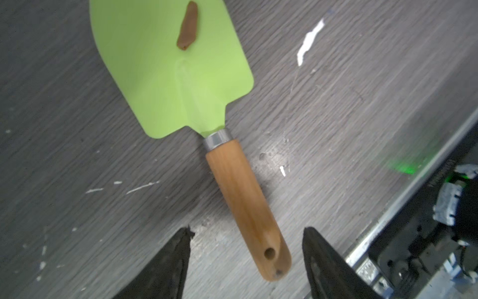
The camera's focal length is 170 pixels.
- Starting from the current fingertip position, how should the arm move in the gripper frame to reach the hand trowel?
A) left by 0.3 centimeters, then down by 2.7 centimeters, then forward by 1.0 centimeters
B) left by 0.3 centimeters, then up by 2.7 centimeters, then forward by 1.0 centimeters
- B) left by 0.3 centimeters, then up by 2.7 centimeters, then forward by 1.0 centimeters
